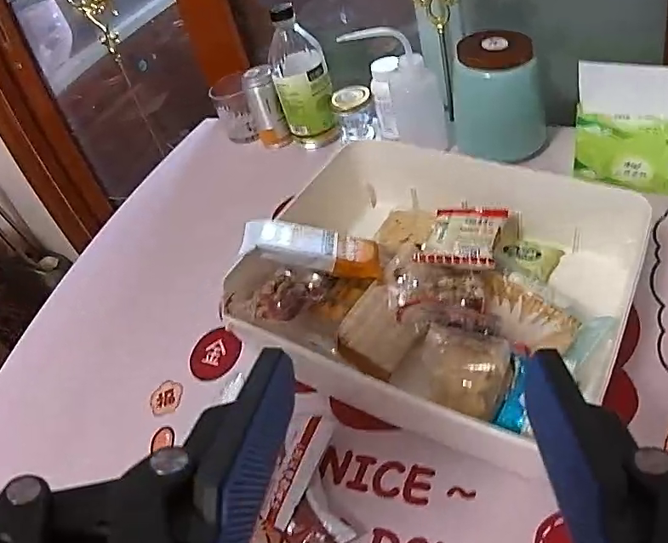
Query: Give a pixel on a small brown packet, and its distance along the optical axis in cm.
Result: (318, 532), 34.7 cm
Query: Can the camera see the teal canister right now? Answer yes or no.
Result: Yes
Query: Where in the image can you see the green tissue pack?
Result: (633, 145)
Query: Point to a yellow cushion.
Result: I can't tell, because I don't see any yellow cushion.
